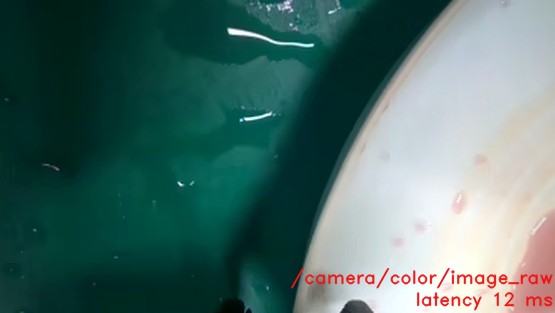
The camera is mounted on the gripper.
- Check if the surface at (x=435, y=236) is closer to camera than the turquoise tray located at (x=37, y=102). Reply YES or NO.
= NO
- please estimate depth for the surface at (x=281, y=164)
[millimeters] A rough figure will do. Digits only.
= 97
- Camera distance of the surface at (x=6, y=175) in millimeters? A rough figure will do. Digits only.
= 85
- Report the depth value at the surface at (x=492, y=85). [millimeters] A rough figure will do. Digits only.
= 104
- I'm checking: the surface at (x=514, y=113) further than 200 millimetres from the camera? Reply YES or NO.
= NO
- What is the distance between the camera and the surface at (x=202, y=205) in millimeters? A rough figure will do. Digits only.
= 95
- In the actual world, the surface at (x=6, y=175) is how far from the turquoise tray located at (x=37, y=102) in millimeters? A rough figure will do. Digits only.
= 14
